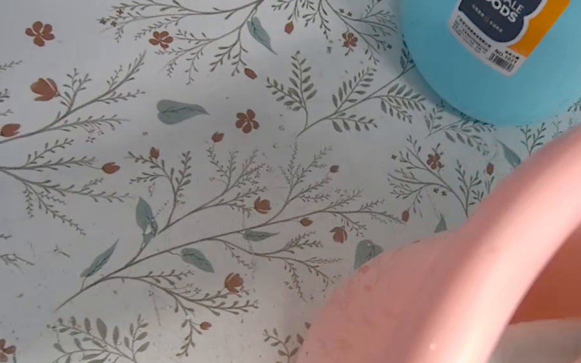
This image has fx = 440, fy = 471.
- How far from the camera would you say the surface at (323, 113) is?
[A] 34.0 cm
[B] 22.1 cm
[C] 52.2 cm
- A
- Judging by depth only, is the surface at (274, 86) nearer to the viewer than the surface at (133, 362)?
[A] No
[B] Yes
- A
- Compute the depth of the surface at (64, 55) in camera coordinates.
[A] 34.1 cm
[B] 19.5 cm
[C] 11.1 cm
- A
